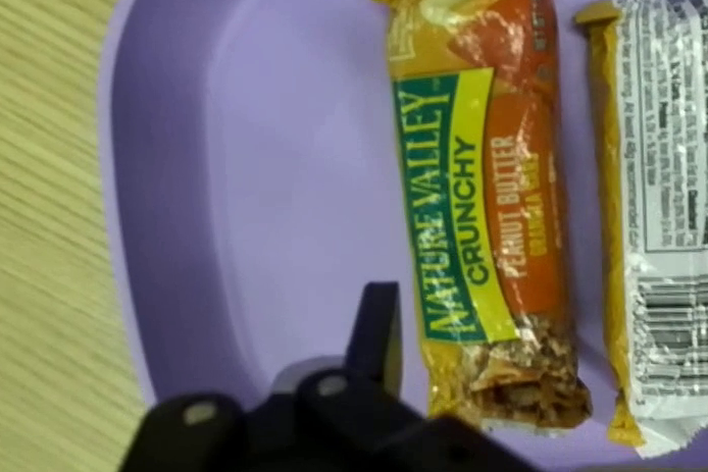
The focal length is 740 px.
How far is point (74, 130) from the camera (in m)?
0.214
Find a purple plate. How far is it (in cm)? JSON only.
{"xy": [244, 90], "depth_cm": 20.7}
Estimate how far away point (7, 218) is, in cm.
22.2
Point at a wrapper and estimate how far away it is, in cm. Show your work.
Pixel: (470, 25)
Opposite edges: (404, 195), (561, 183)
Apparent size = √((561 − 404)² + (195 − 183)²) = 157 px
True size ≈ 3.8 cm
Depth = focal length × true size / apparent size = 740 × 3.8 / 157 = 17.9 cm
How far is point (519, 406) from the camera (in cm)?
19.3
